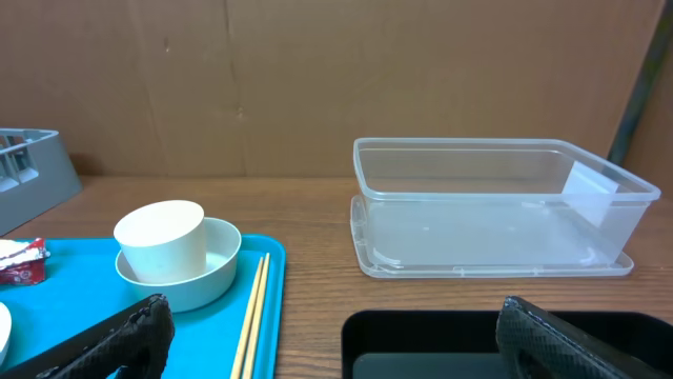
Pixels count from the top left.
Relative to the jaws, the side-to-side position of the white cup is 16.2 cm to the left.
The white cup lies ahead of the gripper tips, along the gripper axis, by 19.6 cm.
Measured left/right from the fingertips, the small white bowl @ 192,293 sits 13.4 cm to the left.
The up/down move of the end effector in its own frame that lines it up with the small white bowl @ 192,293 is 15.2 cm down.
